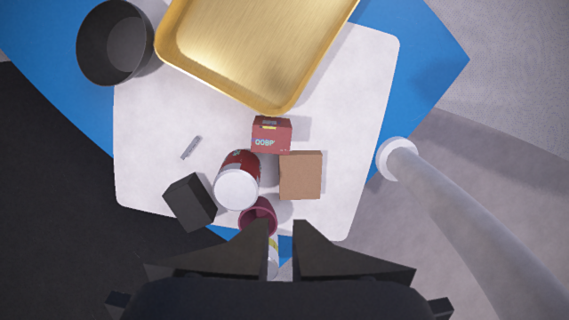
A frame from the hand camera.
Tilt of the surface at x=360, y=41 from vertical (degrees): 90
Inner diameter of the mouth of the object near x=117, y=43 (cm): 14.7
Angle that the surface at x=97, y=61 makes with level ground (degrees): 71
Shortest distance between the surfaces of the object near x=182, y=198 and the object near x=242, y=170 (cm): 5.3
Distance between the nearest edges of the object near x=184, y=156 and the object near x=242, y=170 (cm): 6.0
